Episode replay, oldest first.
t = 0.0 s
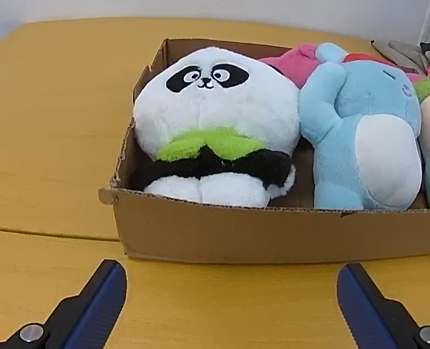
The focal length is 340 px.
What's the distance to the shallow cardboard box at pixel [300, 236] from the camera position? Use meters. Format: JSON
{"answer_m": 0.255}
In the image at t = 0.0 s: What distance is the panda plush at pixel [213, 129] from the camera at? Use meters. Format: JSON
{"answer_m": 0.271}
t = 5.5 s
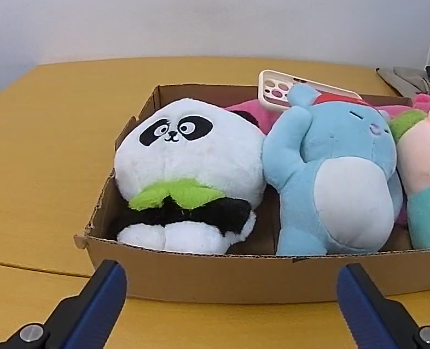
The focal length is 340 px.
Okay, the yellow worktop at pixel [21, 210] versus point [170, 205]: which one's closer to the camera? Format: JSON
{"answer": "point [170, 205]"}
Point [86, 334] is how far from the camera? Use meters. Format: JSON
{"answer_m": 0.082}
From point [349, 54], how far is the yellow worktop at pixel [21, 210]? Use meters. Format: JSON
{"answer_m": 0.950}
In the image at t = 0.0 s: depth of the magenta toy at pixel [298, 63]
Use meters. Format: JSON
{"answer_m": 0.389}
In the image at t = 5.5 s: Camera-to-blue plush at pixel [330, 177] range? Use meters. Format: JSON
{"answer_m": 0.281}
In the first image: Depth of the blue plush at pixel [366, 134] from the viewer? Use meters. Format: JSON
{"answer_m": 0.269}
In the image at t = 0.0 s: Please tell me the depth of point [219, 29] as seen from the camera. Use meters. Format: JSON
{"answer_m": 0.809}
